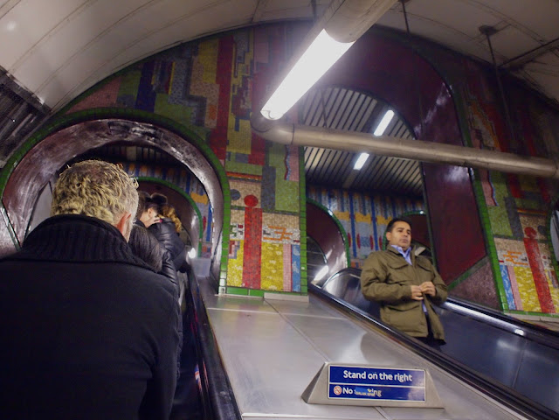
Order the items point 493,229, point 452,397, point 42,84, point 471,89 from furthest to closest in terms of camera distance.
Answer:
point 471,89
point 493,229
point 42,84
point 452,397

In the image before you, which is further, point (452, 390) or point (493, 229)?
point (493, 229)

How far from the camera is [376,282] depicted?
9.21 feet

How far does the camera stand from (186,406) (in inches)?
69.0

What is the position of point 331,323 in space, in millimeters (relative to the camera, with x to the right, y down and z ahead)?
(472, 1027, 3205)

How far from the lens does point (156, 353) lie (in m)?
0.94

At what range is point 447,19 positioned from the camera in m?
5.70

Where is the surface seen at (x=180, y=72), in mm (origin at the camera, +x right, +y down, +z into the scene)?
(-1479, -2053, 5266)

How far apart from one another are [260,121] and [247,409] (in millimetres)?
3380

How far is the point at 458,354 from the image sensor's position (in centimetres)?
360

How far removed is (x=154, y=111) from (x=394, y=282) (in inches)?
150

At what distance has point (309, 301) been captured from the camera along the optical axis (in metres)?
4.57

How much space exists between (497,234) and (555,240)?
4.53 metres

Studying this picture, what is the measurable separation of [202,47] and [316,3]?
6.26 feet

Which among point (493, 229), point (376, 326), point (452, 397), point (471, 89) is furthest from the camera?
point (471, 89)

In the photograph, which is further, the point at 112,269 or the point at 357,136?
the point at 357,136

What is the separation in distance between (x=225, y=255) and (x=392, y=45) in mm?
4550

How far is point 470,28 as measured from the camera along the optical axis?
18.8 ft

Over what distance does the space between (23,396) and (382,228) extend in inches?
410

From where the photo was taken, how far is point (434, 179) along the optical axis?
617 cm

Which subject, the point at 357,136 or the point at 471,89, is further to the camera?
the point at 471,89

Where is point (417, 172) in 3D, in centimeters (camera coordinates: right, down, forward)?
(397, -107, 1020)

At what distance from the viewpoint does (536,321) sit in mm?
4621
